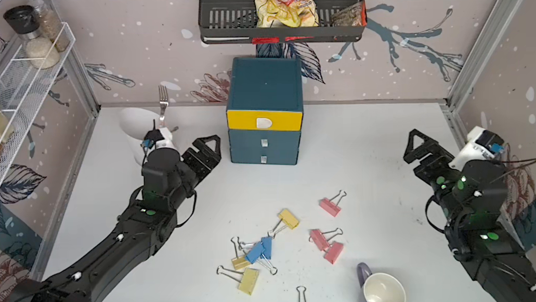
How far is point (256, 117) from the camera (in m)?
0.919
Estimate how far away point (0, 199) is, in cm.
84.8
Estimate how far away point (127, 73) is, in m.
1.196
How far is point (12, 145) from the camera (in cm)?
72.5
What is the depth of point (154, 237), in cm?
60.9
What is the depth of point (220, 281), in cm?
88.6
